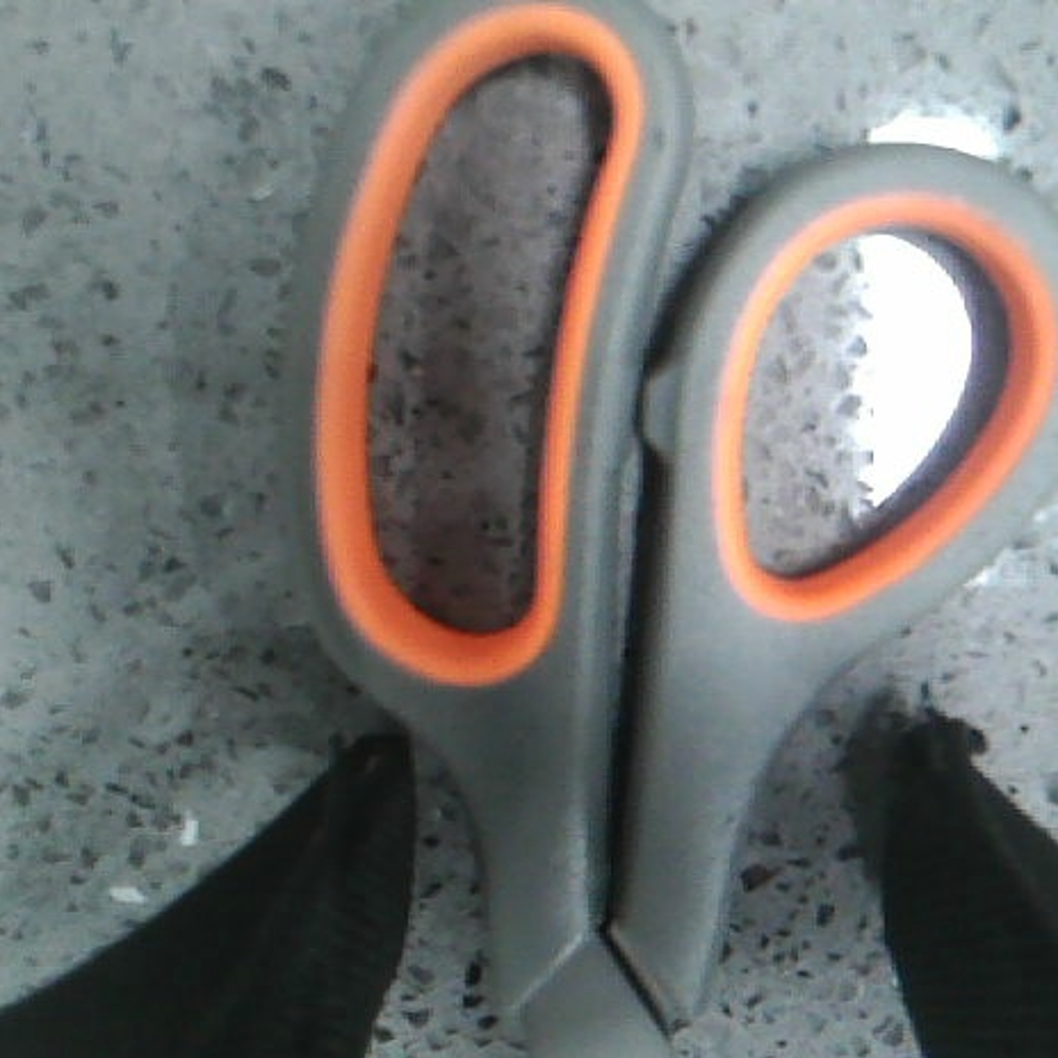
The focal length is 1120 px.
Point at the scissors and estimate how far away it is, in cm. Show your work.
Position in the image: (607, 769)
Edges: (290, 332), (838, 672)
Size in the image = √((838 − 290)² + (672 − 332)²) = 645 px
Actual size ≈ 6.4 cm
Distance = focal length × actual size ÷ size in the image = 1120 × 6.4 ÷ 645 = 11.1 cm
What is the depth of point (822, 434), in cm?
12.1
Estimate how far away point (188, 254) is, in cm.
11.7
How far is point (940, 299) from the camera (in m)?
0.118
